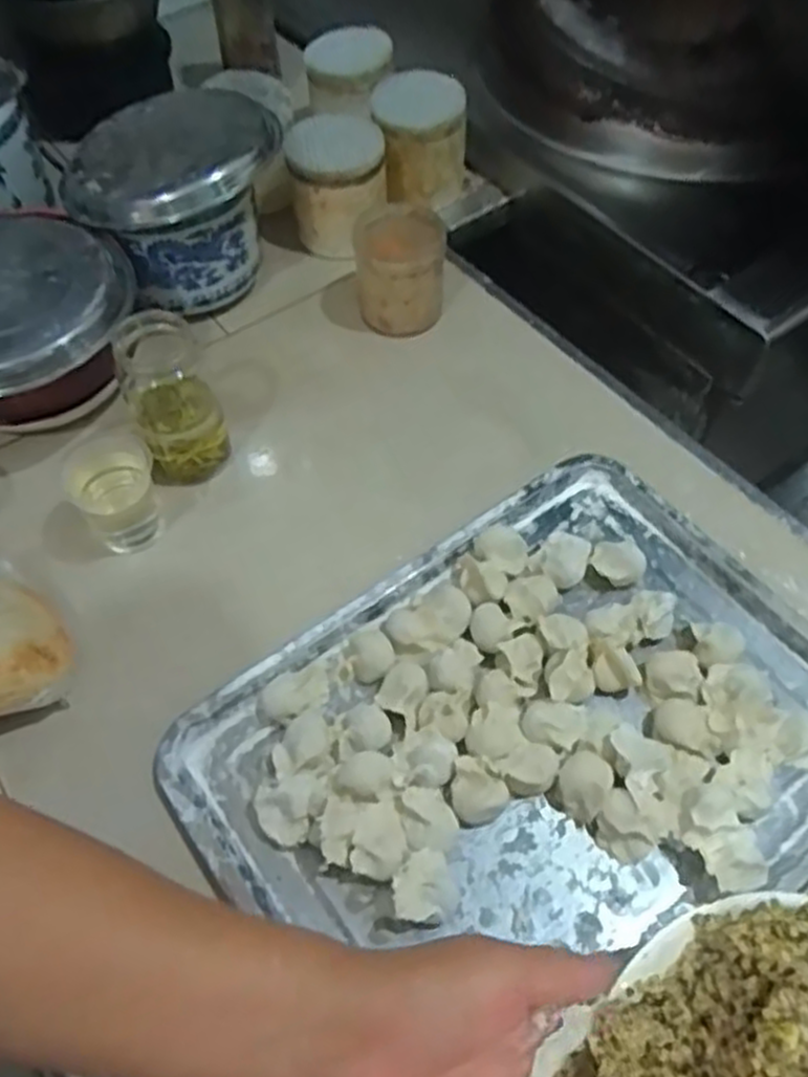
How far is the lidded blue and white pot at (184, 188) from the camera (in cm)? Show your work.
Endpoints: (184, 88), (184, 316)
Actual span ≈ 21.4 cm
Span in the image = 316 − 88 = 228 px
Focal length ≈ 820 px
Distance from the camera = focal length × actual span / span in the image = 820 × 21.4 / 228 = 77.0 cm
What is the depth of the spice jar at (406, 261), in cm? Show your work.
Endpoints: (400, 202), (400, 337)
Actual span ≈ 13.0 cm
Span in the image = 337 − 202 = 135 px
Distance from the camera = focal length × actual span / span in the image = 820 × 13.0 / 135 = 79.0 cm
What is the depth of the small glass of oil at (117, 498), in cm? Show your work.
Endpoints: (120, 428), (120, 553)
Actual span ≈ 10.0 cm
Span in the image = 553 − 428 = 125 px
Distance from the camera = focal length × actual span / span in the image = 820 × 10.0 / 125 = 65.6 cm
